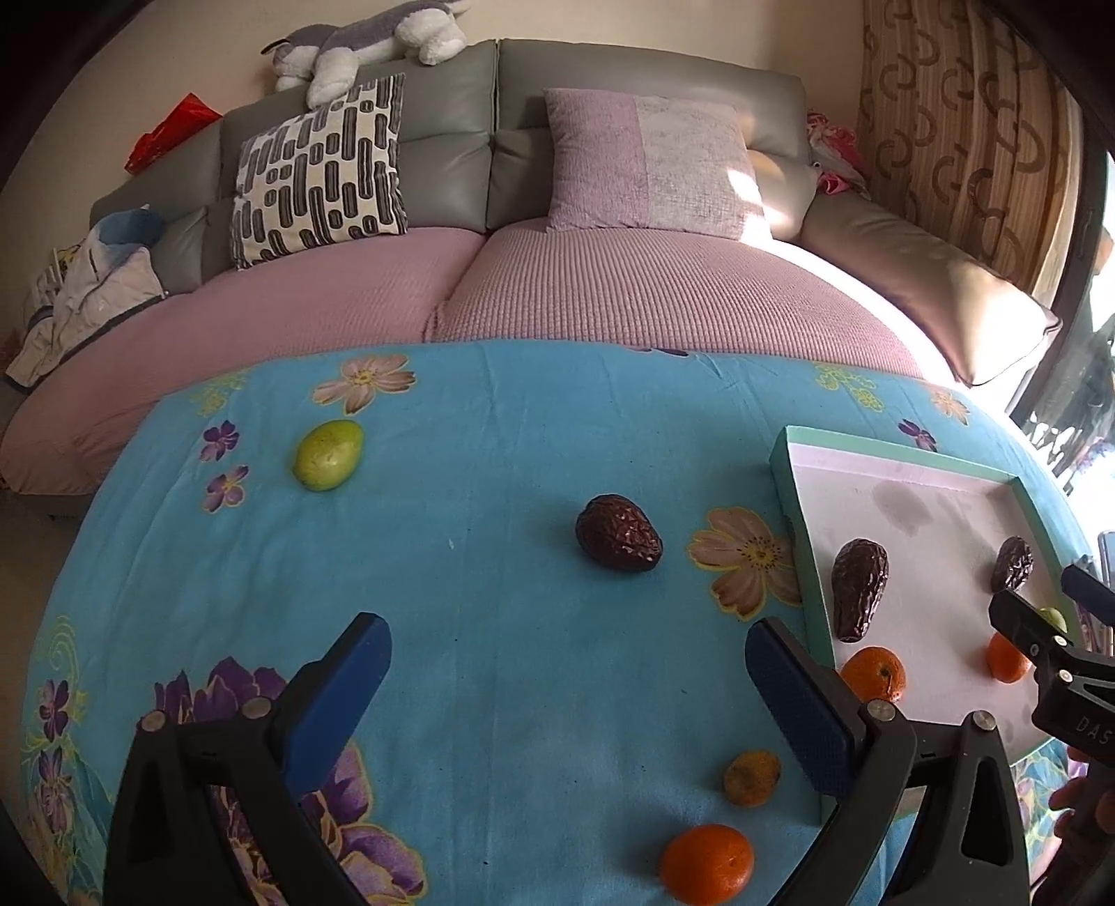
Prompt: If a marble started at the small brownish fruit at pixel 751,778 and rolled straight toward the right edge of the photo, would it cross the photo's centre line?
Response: No

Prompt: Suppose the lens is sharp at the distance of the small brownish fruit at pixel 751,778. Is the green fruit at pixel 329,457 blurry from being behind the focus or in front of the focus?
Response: Behind the focus

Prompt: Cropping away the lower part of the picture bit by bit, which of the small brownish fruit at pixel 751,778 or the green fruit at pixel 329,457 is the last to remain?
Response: The green fruit

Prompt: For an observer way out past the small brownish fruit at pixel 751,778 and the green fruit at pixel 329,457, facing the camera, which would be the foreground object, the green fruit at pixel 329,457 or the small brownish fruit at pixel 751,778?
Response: The green fruit

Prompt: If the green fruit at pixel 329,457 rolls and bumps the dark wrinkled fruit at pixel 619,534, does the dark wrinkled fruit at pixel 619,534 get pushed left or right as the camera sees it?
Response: Right

